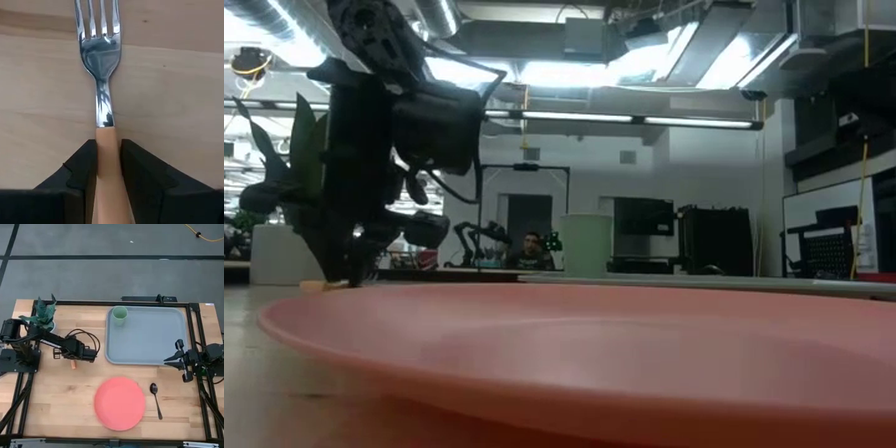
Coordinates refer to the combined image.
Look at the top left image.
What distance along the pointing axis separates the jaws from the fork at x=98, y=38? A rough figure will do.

1 inch.

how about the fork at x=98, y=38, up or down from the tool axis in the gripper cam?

Up.

